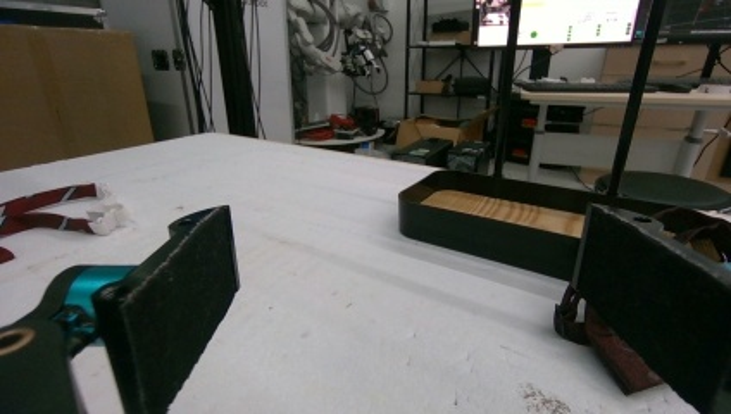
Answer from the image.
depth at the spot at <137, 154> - 55.0 cm
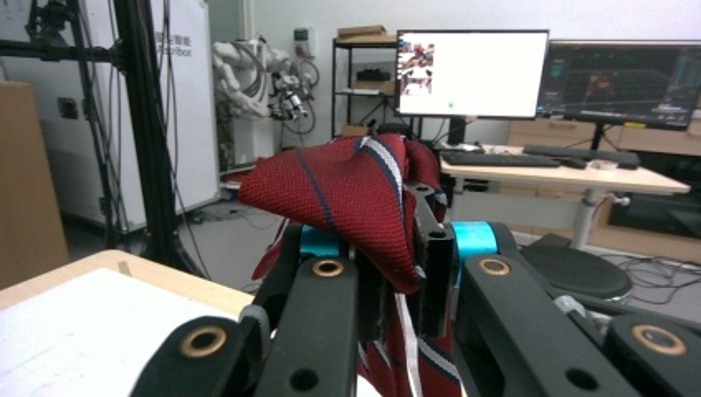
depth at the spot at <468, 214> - 176.7 cm
